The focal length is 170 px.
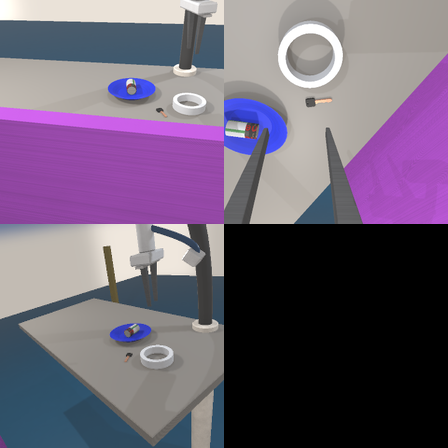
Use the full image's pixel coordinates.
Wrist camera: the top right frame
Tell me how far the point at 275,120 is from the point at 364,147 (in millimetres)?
788

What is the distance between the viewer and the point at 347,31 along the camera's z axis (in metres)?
0.267

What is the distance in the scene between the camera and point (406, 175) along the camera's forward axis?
747mm

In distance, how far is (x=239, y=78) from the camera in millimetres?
281

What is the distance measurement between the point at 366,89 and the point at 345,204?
264 millimetres

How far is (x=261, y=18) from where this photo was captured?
0.233 metres

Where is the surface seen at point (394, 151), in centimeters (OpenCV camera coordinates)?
(25.9, 18.1, 83.9)

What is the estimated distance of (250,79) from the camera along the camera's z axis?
0.286 metres

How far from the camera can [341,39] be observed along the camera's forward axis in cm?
27.2

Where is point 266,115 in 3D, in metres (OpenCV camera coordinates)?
(-0.144, 0.007, 0.334)

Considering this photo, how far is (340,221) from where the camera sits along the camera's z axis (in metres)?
0.087

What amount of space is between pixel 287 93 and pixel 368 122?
188 millimetres

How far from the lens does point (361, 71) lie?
1.020ft

